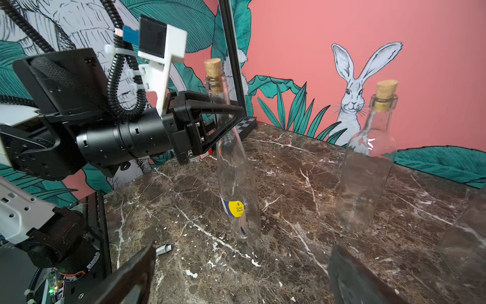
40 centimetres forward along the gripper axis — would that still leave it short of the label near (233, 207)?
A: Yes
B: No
B
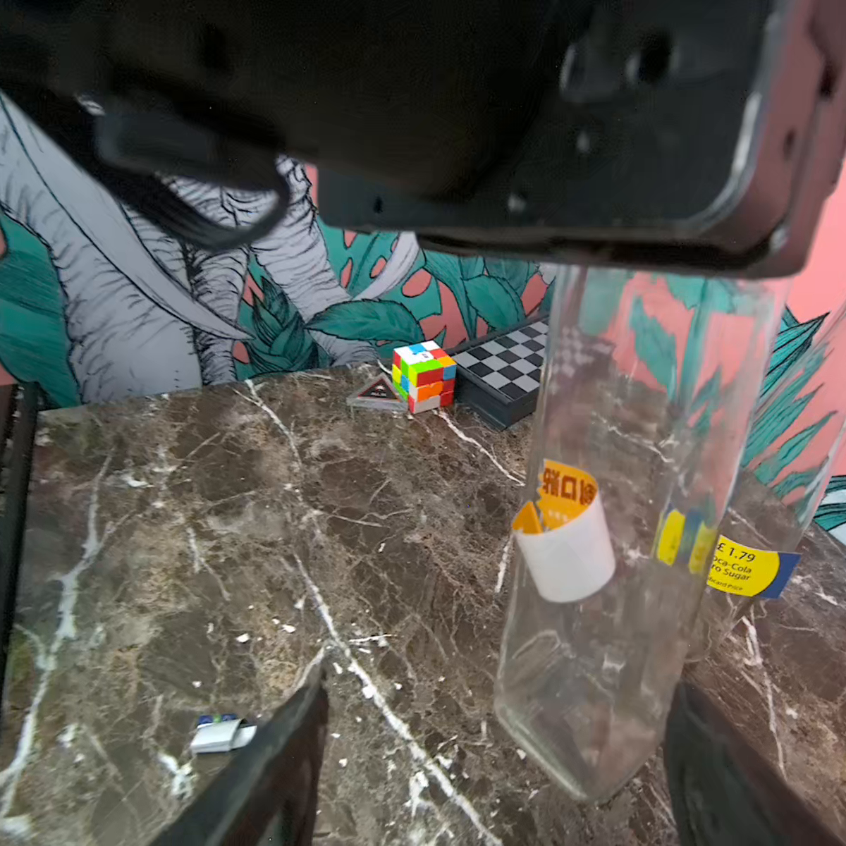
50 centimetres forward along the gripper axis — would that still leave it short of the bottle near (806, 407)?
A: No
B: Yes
A
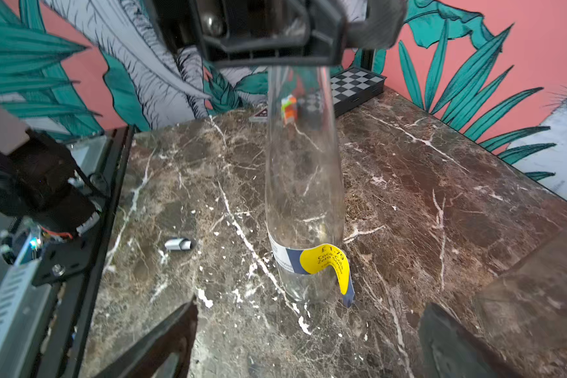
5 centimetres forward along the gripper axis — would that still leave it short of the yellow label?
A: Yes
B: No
A
